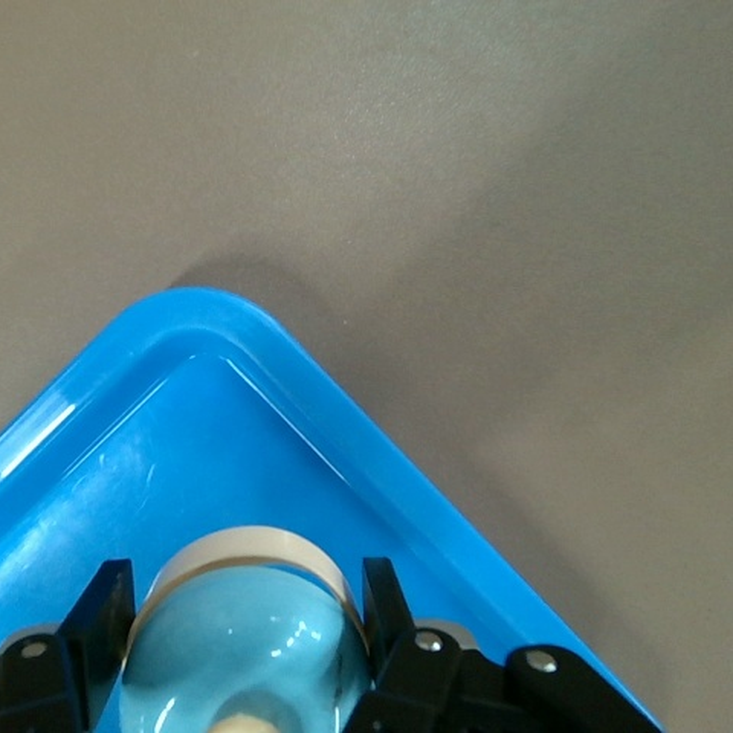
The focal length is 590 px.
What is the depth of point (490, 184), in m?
0.205
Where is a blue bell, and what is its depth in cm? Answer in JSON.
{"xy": [237, 634], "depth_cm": 12.3}
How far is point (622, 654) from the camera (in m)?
0.235
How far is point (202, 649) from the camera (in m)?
0.122
